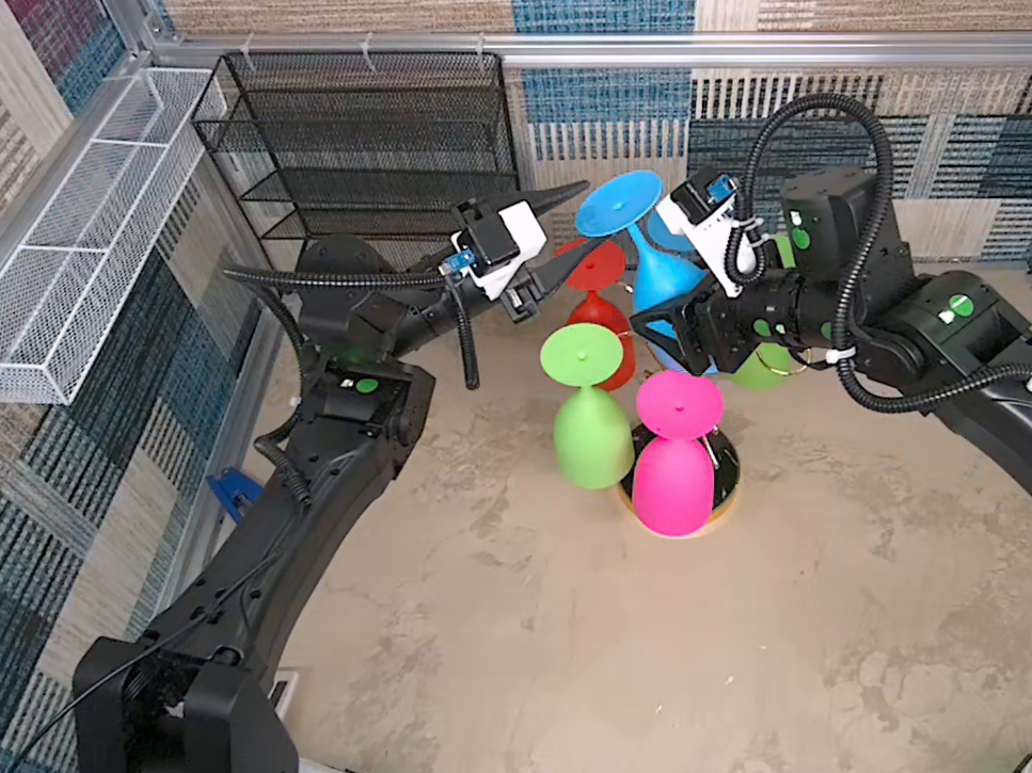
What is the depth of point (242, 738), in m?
0.417
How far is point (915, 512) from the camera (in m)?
0.978
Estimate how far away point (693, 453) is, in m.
0.749
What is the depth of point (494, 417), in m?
1.069
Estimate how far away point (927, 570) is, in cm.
92.9
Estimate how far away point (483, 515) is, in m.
0.981
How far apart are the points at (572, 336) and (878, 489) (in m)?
0.471
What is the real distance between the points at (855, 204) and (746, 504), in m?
0.556
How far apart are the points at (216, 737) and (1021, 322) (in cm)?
50.4
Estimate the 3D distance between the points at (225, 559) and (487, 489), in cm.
53.5
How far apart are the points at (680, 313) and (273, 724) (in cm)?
36.4
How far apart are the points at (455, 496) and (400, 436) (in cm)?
43.4
